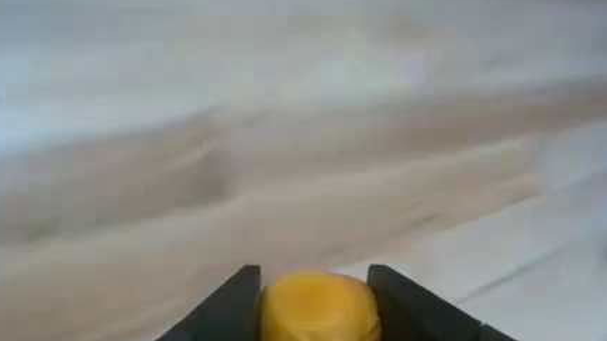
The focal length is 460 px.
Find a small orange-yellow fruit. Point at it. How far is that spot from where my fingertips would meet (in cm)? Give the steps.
Where the fingertips would meet: pixel (321, 285), depth ≈ 11.0 cm
Small orange-yellow fruit: pixel (321, 330), depth ≈ 8.8 cm
Ahead = object depth − fingertip depth = 8.8 − 11.0 = -2.2 cm
Right of the fingertips ≈ -0.2 cm
Down from the fingertips ≈ 0.5 cm
Distance = √(ahead² + right² + down²) = √((-2.2)² + (-0.2)² + 0.5²) = 2.3 cm
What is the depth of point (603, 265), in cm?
38.8
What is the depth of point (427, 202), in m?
0.270
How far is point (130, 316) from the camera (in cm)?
17.1
